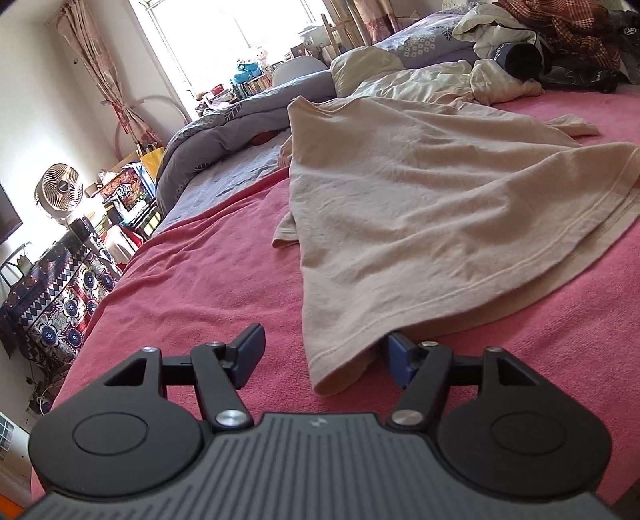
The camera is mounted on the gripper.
Q: depth check: the cream long-sleeved shirt seen at (420, 199) beyond the grey duvet seen at (224, 132)? Reply YES or NO.
A: NO
Q: Straight-line distance, the pink blanket seen at (192, 288) to the cream long-sleeved shirt seen at (420, 199)? A rough figure will do.
A: approx. 267 mm
Q: Tell me how far into the scene pixel (377, 56) sits, measured from the camera. A rough figure will do.
A: approx. 861 mm
